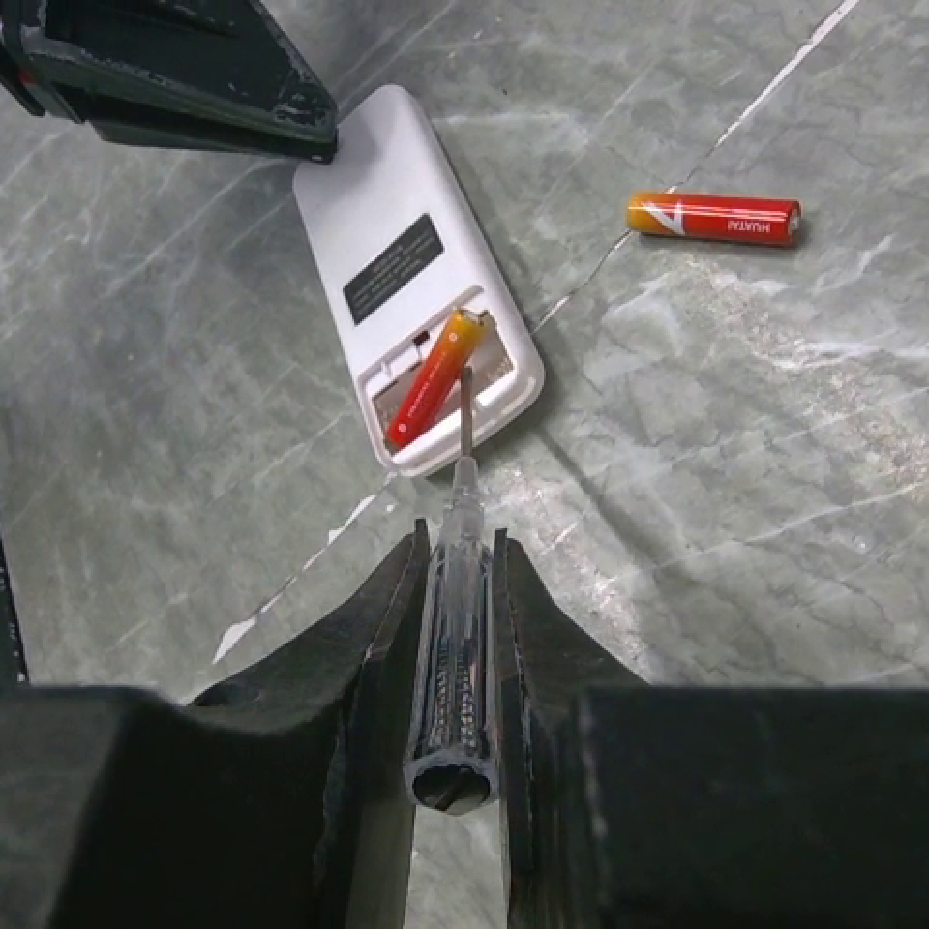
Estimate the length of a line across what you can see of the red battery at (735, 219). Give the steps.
Physical span ≈ 4.4 cm
Edges: (625, 212), (799, 224)
Span in the image = √((799 − 625)² + (224 − 212)²) = 174 px
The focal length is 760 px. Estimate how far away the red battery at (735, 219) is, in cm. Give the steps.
Depth = focal length × physical span / span in the image = 760 × 4.4 / 174 = 19.2 cm
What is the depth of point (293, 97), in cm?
23.0
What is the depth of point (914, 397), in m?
0.161
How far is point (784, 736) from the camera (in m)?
0.033
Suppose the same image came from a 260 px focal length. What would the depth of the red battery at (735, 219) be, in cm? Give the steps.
Depth = focal length × physical span / span in the image = 260 × 4.4 / 174 = 6.6 cm
